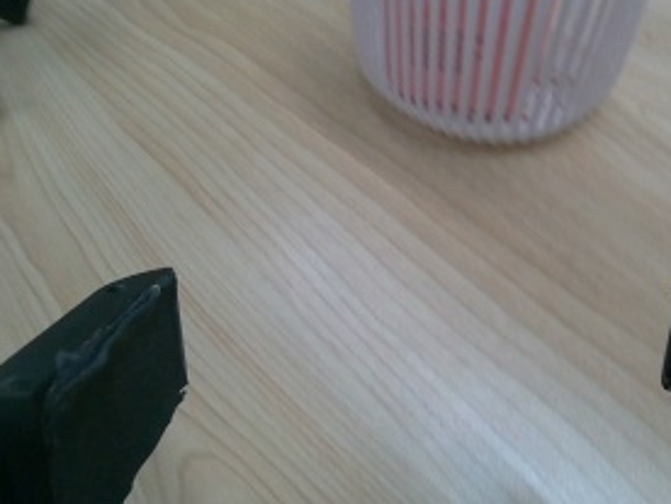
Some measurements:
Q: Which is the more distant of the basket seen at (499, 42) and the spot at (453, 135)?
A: The spot at (453, 135)
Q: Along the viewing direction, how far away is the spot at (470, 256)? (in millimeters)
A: About 197 mm
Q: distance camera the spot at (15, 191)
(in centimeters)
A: About 25.4 cm
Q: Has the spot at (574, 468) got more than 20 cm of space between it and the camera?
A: No
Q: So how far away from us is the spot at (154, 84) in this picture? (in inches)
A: About 11.3 in
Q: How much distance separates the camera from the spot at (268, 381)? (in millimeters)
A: About 180 mm
